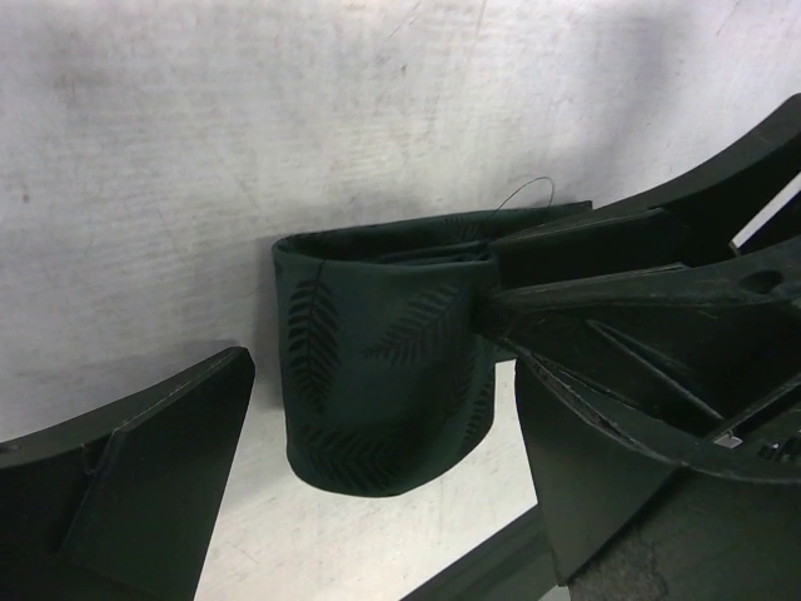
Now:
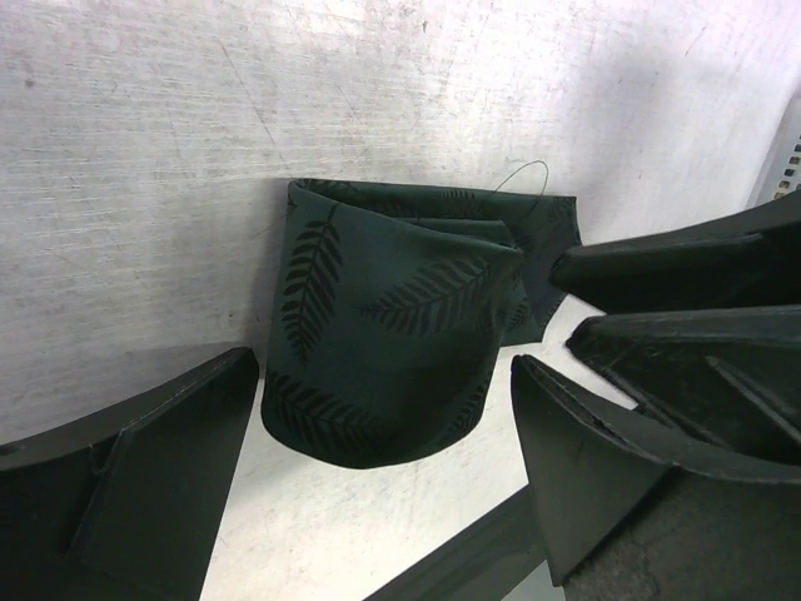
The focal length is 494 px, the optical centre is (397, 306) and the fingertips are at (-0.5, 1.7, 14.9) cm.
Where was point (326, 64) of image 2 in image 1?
[303, 126]
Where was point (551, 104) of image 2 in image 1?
[555, 117]
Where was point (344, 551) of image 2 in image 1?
[374, 559]
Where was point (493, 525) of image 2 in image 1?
[531, 524]
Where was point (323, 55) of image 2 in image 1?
[299, 119]
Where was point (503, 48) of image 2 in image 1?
[494, 73]
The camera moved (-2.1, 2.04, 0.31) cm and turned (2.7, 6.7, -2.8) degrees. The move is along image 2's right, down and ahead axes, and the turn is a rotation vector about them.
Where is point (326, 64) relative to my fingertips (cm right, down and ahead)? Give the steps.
Same point in image 1: (303, 126)
Lens distortion: small
Without the rotation = (303, 126) rotated by (-2.7, -6.7, 2.8) degrees = (252, 141)
Shift in y = 141 − 64 = 77 px
Pixels from centre = 141 − 306 = -165 px
Depth = (focal length × move down − pixels from centre × move ahead) / shift = (494 × 2.04 − (-165) × 0.31) / 77 = (1007.76 − (-51.15)) / 77 = 1058.91 / 77 = 13.8 cm
Right of the camera = (x − centre x) × depth / focal length = (326 − 397) × 13.8 / 494 = -2.0 cm
Down from the camera = (y − centre y) × depth / focal length = (64 − 306) × 13.8 / 494 = -6.8 cm
Offset = (right, down, depth) − fingertips = (-2.0, -6.8, 13.8) − (-0.5, 1.7, 14.9) = (-1.5, -8.5, -1.1) cm
Between the fingers? no
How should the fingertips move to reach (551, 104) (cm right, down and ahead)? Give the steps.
Same point in image 1: (555, 117)
Lens distortion: small
Without the rotation = (555, 117) rotated by (-2.7, -6.7, 2.8) degrees = (499, 155)
Shift in x = 499 − 551 = -52 px
Pixels from centre = 499 − 397 = 102 px
Depth = (focal length × move right − pixels from centre × move ahead) / shift = (494 × (-2.1) − 102 × 0.31) / (-52) = (-1037.4 − 31.62) / (-52) = -1069.02 / (-52) = 20.6 cm
Right of the camera = (x − centre x) × depth / focal length = (551 − 397) × 20.6 / 494 = 6.4 cm
Down from the camera = (y − centre y) × depth / focal length = (104 − 306) × 20.6 / 494 = -8.4 cm
Offset = (right, down, depth) − fingertips = (6.4, -8.4, 20.6) − (-0.5, 1.7, 14.9) = (6.9, -10.1, 5.7) cm
Between the fingers? no
